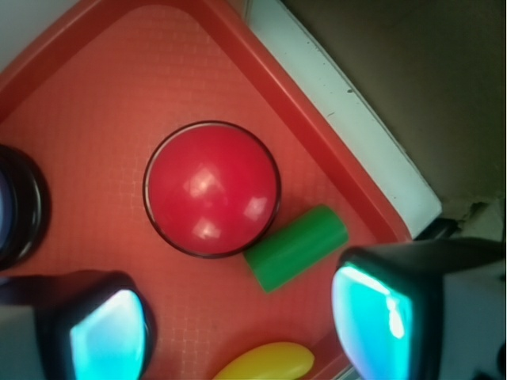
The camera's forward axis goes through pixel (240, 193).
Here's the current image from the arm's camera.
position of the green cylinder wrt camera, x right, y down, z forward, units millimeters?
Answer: (33, 32, 160)
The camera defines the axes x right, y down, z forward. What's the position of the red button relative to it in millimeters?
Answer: (-16, -3, 142)
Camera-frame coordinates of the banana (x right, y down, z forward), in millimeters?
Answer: (17, 112, 168)
